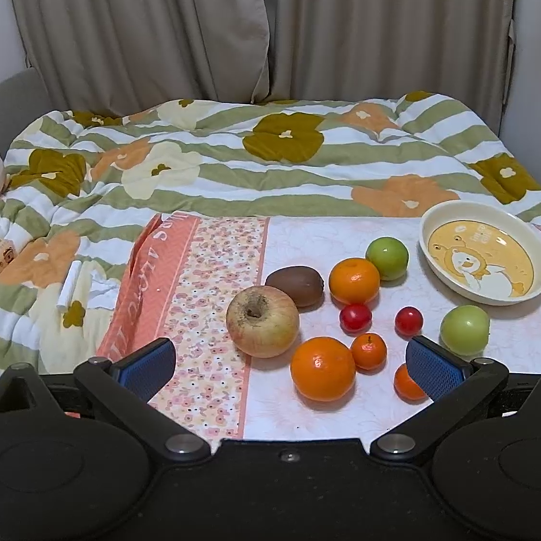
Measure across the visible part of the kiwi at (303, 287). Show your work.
Real size ~ 6.1 cm
Opposite edges: (279, 269), (323, 301)
Size in the image = sqrt((323 - 279)**2 + (301 - 269)**2) = 54 px
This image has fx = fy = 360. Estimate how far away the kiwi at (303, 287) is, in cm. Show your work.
Depth = focal length * real size / size in the image = 360 * 6.1 / 54 = 40.7 cm
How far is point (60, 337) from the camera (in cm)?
60.9
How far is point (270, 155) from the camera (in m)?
1.04
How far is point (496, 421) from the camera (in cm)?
6.1
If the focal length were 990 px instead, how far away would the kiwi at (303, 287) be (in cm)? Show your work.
Depth = focal length * real size / size in the image = 990 * 6.1 / 54 = 111.8 cm
